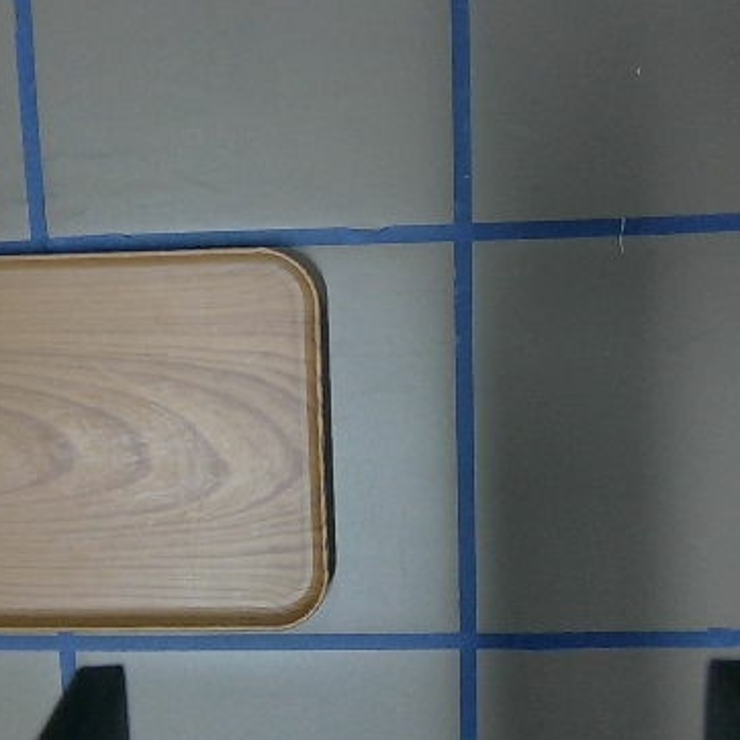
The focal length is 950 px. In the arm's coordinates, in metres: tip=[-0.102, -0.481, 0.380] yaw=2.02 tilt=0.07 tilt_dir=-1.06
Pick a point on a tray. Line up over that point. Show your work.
Tray: at (68, 444)
Spot straight below the gripper: (404, 371)
Gap right in the image ≈ -0.197 m
Gap up in the image ≈ -0.043 m
Image right, in the arm's axes = (cos(yaw), sin(yaw)) = (cos(2.02), sin(2.02)) = (-0.434, 0.901)
Image up, in the arm's axes = (-sin(yaw), cos(yaw)) = (-0.901, -0.434)
Move = gap right * image right + gap up * image up = -0.197 * (-0.434, 0.901) + (-0.043) * (-0.901, -0.434) = (0.124, -0.159) m
Target = tip + move = (-0.102, -0.481) + (0.124, -0.159) = (0.022, -0.640) m
Length of the move = sqrt(0.124^2 + (-0.159)^2) = 0.202 m
Already lined up (within 0.02 m)? 0.202 >= 0.02, so no
